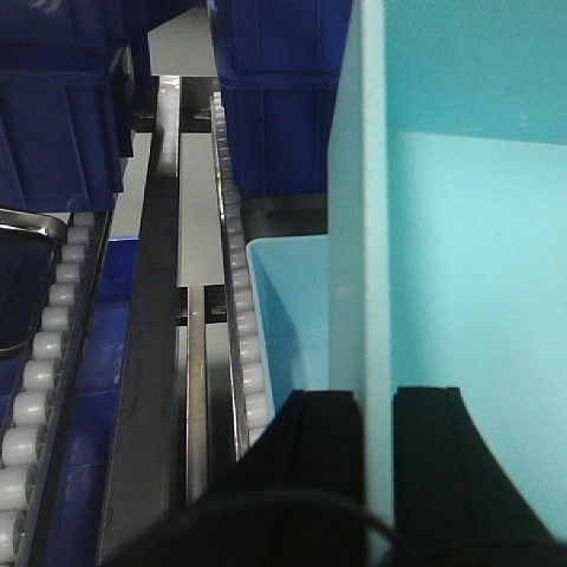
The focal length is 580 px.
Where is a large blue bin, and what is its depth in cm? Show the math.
Position in the image: (64, 105)
Edge pixels: (64, 53), (64, 209)
Size in the image = 209 - 53 = 156 px
Physical size: about 17.4 cm
Depth = focal length * physical size / size in the image = 580 * 17.4 / 156 = 64.7 cm
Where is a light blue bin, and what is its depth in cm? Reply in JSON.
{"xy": [287, 266], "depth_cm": 57.6}
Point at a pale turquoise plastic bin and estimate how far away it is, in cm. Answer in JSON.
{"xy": [541, 171], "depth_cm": 23.6}
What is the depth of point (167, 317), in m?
0.549
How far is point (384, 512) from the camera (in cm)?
8.4
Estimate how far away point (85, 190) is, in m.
0.668
